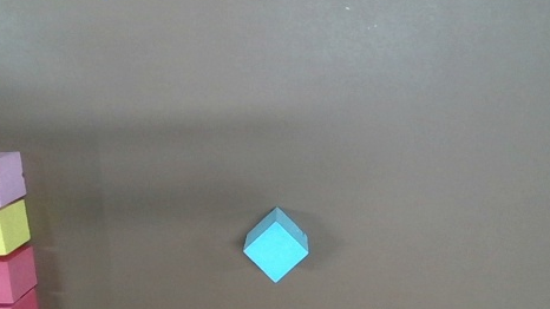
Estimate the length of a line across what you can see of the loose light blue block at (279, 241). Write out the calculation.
Physical span ≈ 7.5 cm
Endpoints: (256, 265), (297, 224)
Apparent span = sqrt((297 - 256)^2 + (265 - 224)^2) = 58 px
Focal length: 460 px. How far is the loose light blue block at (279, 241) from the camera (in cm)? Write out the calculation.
Depth = focal length * physical span / apparent span = 460 * 7.5 / 58 = 59.5 cm
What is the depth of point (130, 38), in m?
0.590
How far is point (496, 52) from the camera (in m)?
0.566
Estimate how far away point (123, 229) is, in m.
0.639
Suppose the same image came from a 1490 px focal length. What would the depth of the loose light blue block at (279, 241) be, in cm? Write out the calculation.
Depth = focal length * physical span / apparent span = 1490 * 7.5 / 58 = 192.7 cm
